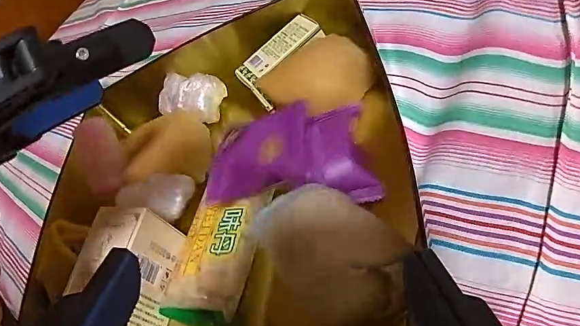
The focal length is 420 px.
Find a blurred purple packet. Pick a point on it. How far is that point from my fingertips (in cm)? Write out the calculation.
Where the fingertips would meet: at (273, 254), depth ≈ 12.9 cm
Blurred purple packet: at (293, 152), depth ≈ 22.3 cm
Forward = object depth - fingertip depth = 22.3 - 12.9 = 9.4 cm
Right of the fingertips ≈ 1.1 cm
Down from the fingertips ≈ -2.9 cm
Distance = √(forward² + right² + down²) = √(9.4² + 1.1² + (-2.9)²) = 9.9 cm
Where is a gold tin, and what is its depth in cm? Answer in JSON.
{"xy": [340, 3], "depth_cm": 30.8}
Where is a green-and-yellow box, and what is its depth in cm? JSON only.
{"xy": [279, 53], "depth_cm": 30.7}
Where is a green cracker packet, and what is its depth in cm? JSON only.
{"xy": [222, 255], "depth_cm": 22.6}
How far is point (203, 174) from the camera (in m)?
0.300
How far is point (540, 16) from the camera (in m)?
0.247
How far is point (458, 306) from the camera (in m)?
0.081
